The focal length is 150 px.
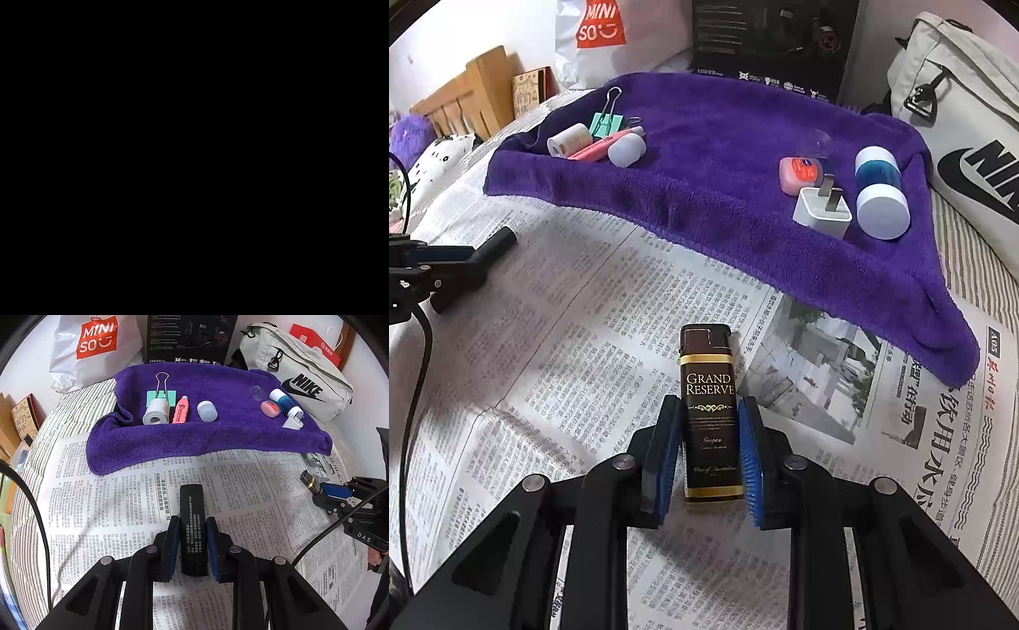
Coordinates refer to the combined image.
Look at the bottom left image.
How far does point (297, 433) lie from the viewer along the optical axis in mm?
161

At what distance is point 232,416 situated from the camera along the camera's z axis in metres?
0.201

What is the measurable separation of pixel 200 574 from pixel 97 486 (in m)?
0.126

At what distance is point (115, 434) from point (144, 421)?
1.88 inches

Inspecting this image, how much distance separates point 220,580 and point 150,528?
0.246 feet

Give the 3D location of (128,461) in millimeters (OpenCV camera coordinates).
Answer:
(-64, -22, 141)

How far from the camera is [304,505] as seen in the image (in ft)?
0.491

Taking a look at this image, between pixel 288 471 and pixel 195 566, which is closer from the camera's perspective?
pixel 195 566

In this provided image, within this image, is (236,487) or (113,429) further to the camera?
(236,487)

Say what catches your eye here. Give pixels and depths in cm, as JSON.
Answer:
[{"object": "hard black lighter", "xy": [193, 528], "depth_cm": 11.4}]

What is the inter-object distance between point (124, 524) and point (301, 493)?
208mm

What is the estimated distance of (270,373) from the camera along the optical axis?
25.6 centimetres

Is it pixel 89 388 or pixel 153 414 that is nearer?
pixel 153 414

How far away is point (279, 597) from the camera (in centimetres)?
4.3

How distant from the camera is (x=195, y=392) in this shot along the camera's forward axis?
0.719ft

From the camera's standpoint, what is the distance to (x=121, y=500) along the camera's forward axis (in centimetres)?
12.8

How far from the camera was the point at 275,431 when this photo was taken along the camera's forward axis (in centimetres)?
15.2

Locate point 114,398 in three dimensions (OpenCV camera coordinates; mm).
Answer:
(-135, -148, 204)
